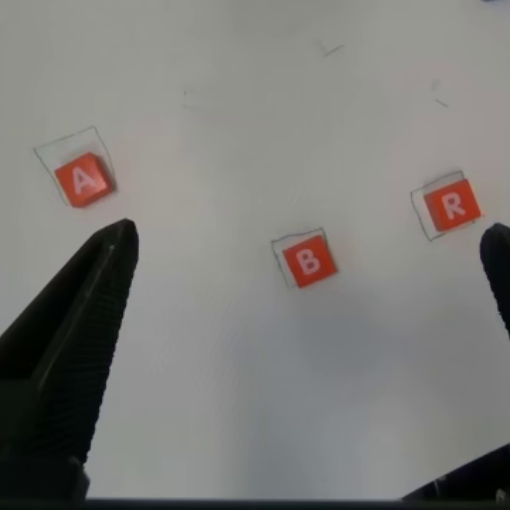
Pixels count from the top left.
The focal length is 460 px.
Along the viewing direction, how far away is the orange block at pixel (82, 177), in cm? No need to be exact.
The range from the camera to the orange block at pixel (82, 177) is 33 cm.
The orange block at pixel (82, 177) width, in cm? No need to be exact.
For the orange block at pixel (82, 177), the width is 3 cm.
